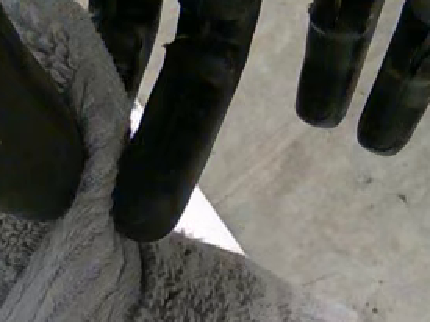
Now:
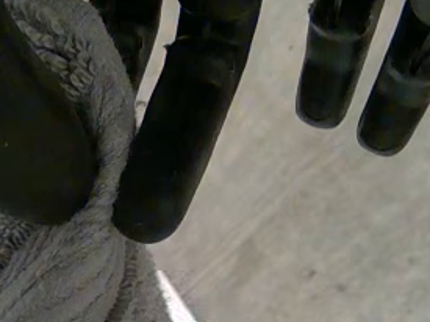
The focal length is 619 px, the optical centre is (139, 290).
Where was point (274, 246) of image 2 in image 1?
[325, 149]
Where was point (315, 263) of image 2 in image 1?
[372, 169]
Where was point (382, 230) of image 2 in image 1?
out of view
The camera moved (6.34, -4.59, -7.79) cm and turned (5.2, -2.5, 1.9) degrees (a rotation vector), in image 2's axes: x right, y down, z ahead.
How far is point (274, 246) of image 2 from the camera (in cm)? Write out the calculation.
Same point in image 1: (325, 149)
Lens distortion: small
With the camera's turn undone = (325, 149) rotated by (-5.2, 2.5, -1.9) degrees = (348, 199)
Parallax in x = 348 - 274 = 74 px
Pixels from centre = 348 - 139 = 209 px
Depth = (focal length * move right - pixels from centre * move ahead) / parallax = (619 * 6.34 - 209 * (-7.79)) / 74 = (3924.46 - (-1628.11)) / 74 = 5552.57 / 74 = 75.0 cm
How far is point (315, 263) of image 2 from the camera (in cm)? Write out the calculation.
Same point in image 1: (372, 169)
Lens distortion: small
With the camera's turn undone = (372, 169) rotated by (-5.2, 2.5, -1.9) degrees = (397, 217)
Parallax in x = 397 - 315 = 82 px
Pixels from centre = 397 - 139 = 258 px
Depth = (focal length * move right - pixels from centre * move ahead) / parallax = (619 * 6.34 - 258 * (-7.79)) / 82 = (3924.46 - (-2009.82)) / 82 = 5934.28 / 82 = 72.4 cm
